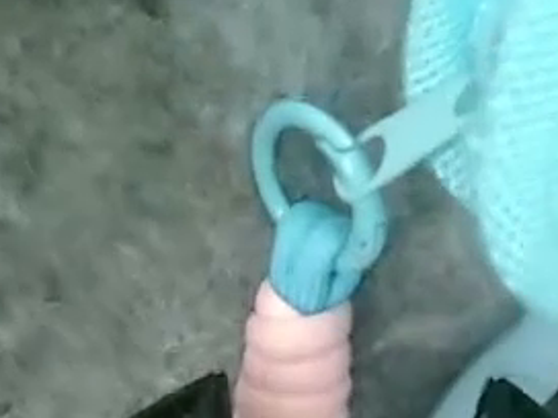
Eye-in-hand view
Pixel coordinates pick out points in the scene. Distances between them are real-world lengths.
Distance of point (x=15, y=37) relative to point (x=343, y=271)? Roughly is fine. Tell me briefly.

Around 5 cm, point to point.

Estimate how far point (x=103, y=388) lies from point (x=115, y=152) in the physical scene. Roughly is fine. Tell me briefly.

Just about 4 cm.

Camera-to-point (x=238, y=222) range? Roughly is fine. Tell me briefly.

It's 13 cm away.

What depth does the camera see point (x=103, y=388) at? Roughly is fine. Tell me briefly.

I'd estimate 14 cm.

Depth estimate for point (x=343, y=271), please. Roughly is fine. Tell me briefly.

Looks like 12 cm.

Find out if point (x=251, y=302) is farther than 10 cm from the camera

yes

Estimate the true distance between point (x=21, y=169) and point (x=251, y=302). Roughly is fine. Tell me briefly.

I'd say 4 cm.

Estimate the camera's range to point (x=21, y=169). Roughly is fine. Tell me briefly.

13 cm, roughly.

